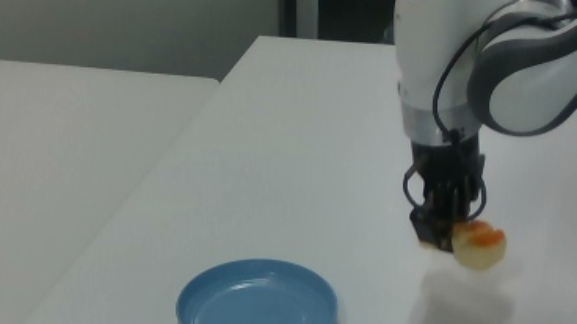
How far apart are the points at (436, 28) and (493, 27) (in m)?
0.05
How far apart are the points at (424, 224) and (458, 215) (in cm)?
8.6
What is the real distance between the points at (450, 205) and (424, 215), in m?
0.05
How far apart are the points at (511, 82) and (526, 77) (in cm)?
1.3
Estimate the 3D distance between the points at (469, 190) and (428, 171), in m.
0.09
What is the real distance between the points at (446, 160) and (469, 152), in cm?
2.9
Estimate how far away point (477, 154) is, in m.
1.09
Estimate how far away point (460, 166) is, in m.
1.08
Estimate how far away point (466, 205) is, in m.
1.17
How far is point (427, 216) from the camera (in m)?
1.11
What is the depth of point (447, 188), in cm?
111.7
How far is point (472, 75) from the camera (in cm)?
92.4
